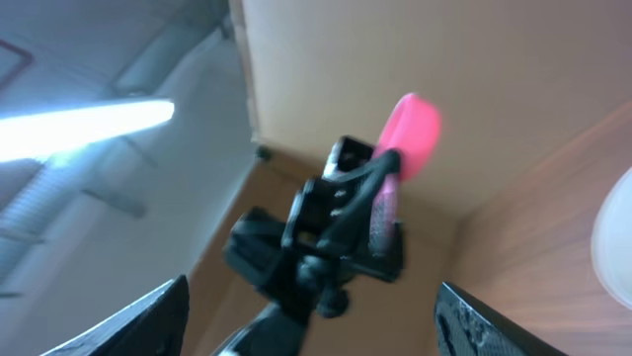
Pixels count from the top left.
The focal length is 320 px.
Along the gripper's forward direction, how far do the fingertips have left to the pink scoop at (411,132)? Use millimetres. 151 mm in the pointing direction.
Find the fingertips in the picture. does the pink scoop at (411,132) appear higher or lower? The pink scoop at (411,132) is higher in the picture.
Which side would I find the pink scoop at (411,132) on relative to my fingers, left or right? I'm going with right.
